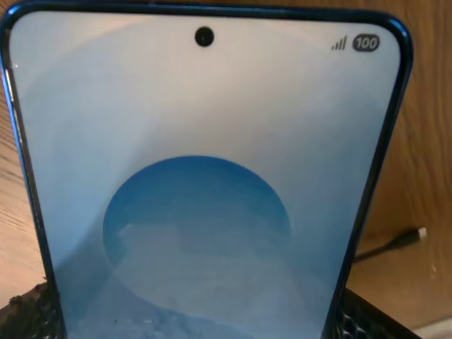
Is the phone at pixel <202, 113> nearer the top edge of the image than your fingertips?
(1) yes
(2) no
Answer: (1) yes
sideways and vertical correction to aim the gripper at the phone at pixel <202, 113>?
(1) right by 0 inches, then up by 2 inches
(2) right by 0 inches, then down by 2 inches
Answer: (1) right by 0 inches, then up by 2 inches
